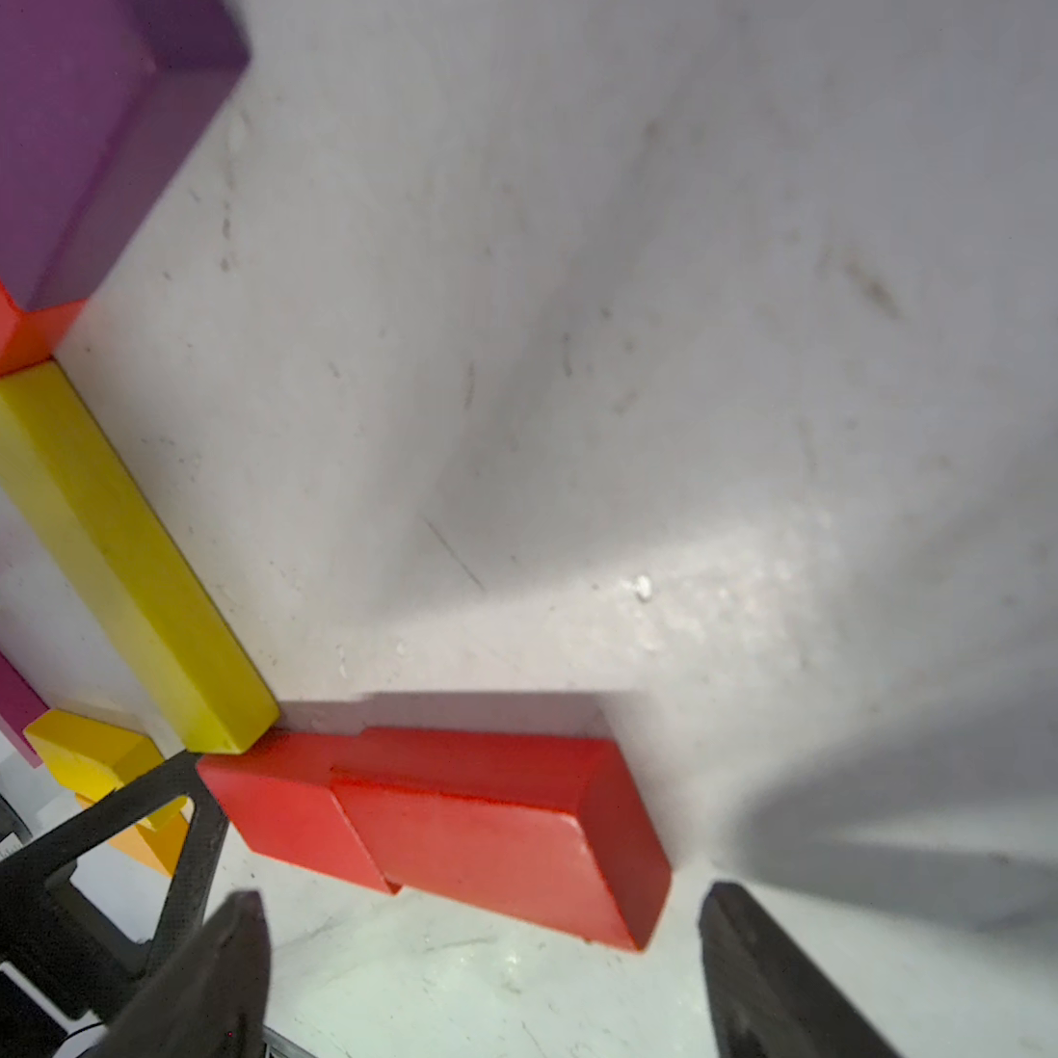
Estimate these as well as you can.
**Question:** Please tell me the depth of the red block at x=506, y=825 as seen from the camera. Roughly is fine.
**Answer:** 0.10 m from the camera.

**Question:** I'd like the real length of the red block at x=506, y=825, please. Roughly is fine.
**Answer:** Around 0.06 m long.

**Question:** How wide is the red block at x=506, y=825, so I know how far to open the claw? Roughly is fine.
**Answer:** It measures about 0.03 m.

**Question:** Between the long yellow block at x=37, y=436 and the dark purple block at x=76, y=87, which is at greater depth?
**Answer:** Farther: the long yellow block

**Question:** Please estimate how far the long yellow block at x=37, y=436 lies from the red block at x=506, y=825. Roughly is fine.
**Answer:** Best guess: 0.12 m.

